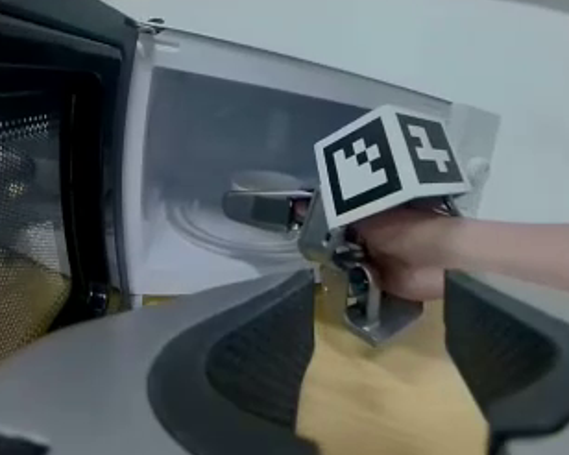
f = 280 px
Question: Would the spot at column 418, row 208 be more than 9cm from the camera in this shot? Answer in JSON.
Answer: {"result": true}

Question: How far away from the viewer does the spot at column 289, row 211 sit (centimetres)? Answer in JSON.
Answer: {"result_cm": 22.1}

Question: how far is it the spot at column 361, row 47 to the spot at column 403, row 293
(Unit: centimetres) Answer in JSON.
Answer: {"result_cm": 70.2}

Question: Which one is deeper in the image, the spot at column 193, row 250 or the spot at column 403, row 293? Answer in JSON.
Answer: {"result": "spot at column 193, row 250"}

